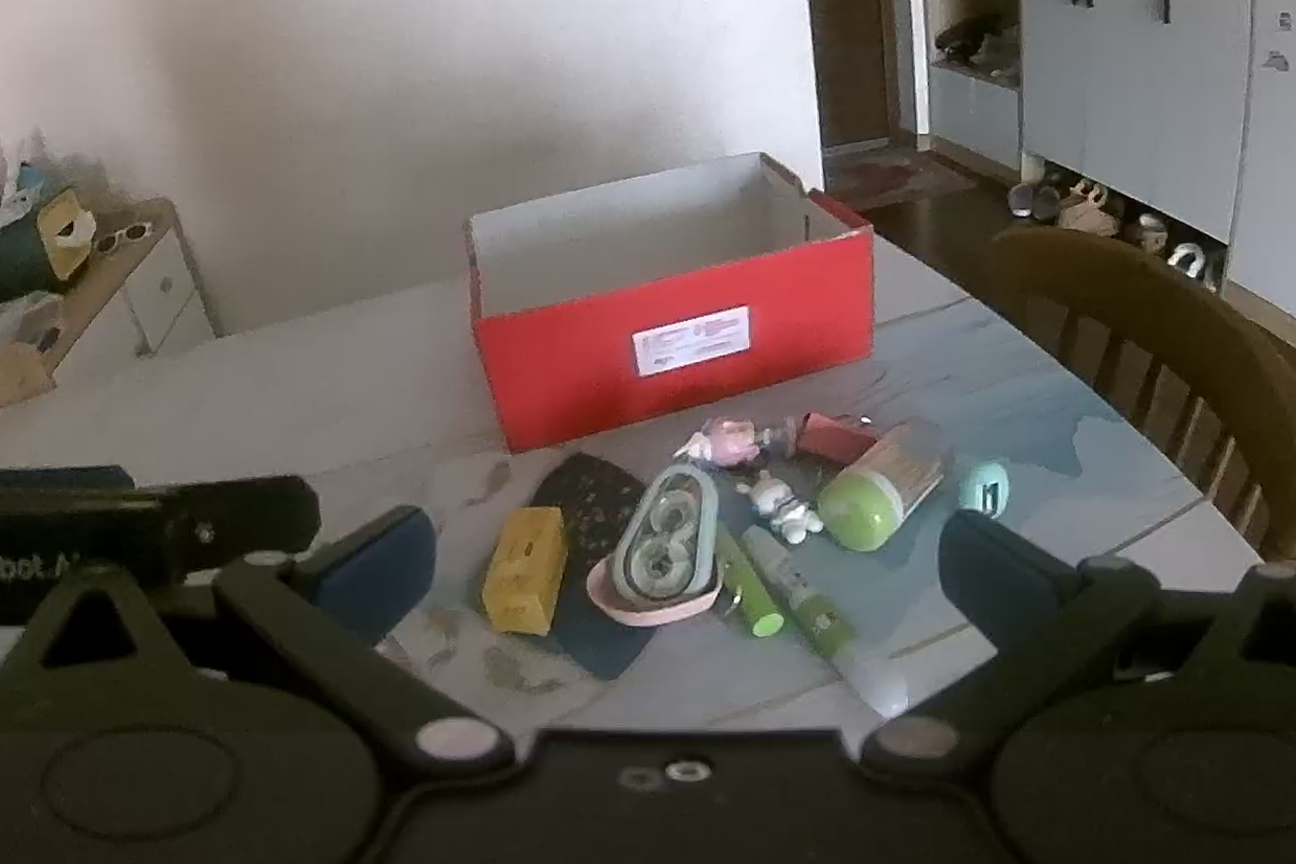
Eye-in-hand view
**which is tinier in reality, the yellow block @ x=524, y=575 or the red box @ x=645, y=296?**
the yellow block

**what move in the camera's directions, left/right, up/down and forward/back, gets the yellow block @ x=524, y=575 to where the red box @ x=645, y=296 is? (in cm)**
right 6.0 centimetres, up 15.2 centimetres and forward 10.9 centimetres

